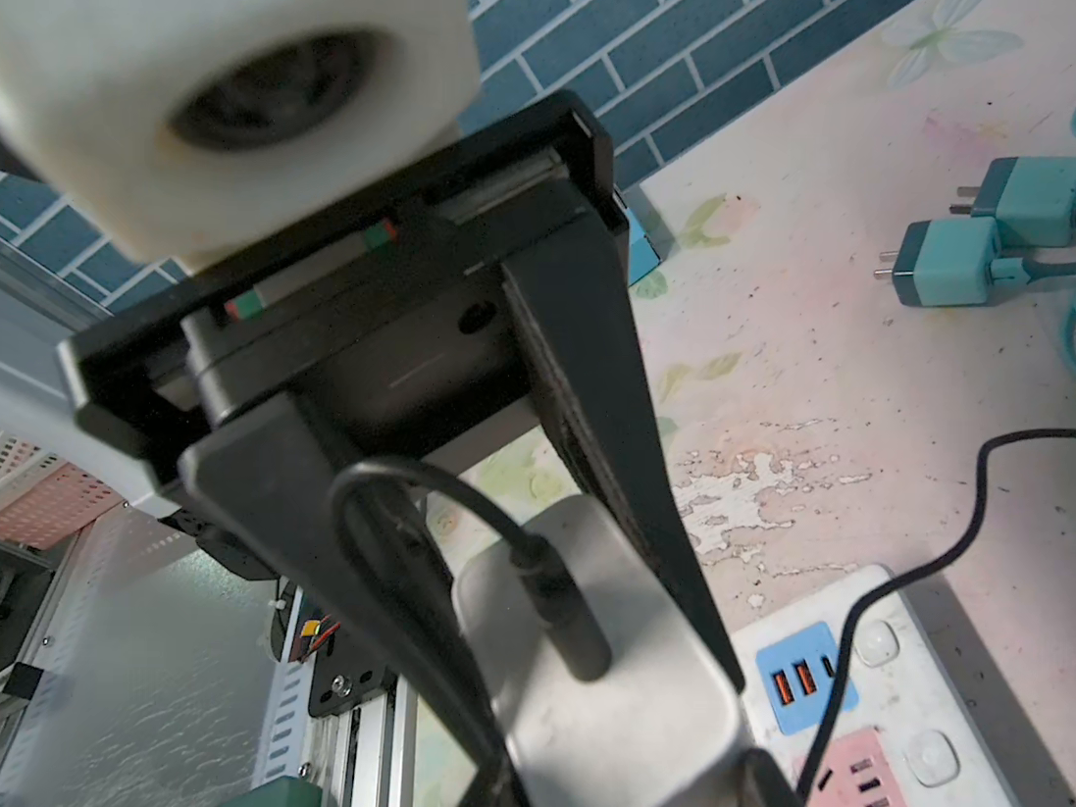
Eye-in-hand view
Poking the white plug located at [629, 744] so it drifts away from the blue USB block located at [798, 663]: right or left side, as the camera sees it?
right
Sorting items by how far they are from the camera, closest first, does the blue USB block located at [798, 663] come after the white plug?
yes
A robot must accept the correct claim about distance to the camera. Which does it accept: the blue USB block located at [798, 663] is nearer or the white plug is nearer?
the white plug is nearer
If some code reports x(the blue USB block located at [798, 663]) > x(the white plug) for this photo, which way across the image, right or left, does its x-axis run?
right
